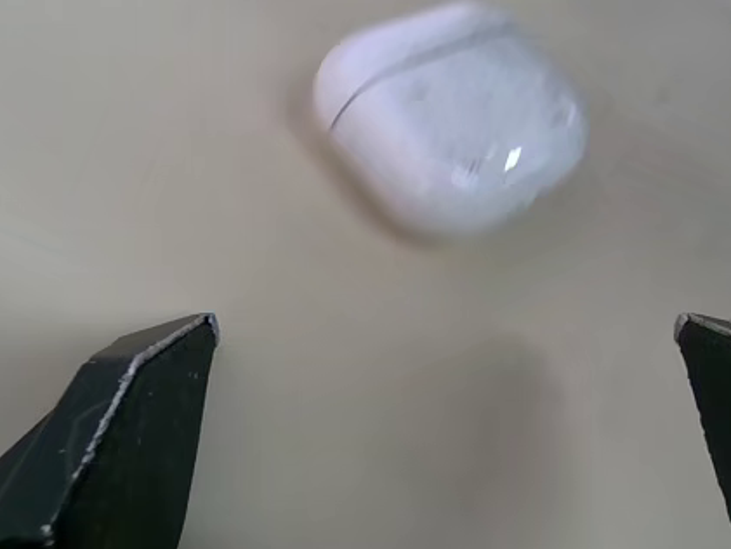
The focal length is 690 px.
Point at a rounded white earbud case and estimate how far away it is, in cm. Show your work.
Pixel: (455, 122)
Edge pixels: (384, 25), (522, 209)
Size in pixels = √((522 - 384)² + (209 - 25)²) = 230 px
Physical size ≈ 4.3 cm
Distance = focal length · physical size / size in pixels = 690 · 4.3 / 230 = 12.9 cm
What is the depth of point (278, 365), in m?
0.11
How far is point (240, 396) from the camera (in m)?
0.10
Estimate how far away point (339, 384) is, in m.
0.11
